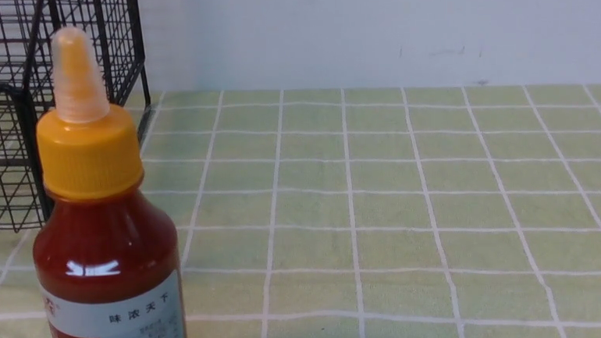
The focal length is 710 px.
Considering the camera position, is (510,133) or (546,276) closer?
(546,276)

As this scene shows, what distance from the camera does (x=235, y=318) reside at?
0.36 m

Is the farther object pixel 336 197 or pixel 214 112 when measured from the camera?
pixel 214 112

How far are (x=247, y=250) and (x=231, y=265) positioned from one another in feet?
0.05

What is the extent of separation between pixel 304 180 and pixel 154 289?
23.5 cm

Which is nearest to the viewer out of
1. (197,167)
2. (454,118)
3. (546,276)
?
(546,276)

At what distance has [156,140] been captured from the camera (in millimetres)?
529

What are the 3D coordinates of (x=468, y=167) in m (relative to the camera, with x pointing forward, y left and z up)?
(0.490, -0.115, 0.001)

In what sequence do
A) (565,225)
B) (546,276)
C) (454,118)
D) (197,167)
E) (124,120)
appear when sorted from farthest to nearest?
(454,118)
(197,167)
(565,225)
(546,276)
(124,120)

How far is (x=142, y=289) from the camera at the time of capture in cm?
24.7

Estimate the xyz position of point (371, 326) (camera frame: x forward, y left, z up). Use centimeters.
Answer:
(35.6, -3.6, -8.0)

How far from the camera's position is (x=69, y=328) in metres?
0.25

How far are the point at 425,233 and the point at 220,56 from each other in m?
0.26

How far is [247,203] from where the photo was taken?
17.87 inches

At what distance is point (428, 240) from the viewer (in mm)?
417

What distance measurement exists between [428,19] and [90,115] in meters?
0.40

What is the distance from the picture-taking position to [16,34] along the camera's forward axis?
58.9 cm

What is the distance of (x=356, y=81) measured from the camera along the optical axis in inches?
23.77

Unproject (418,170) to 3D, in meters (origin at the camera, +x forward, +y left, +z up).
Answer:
(0.488, -0.081, -0.001)

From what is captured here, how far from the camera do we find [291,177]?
0.48 m

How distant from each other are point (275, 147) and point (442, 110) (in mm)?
142

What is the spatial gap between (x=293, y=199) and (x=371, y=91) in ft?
0.58
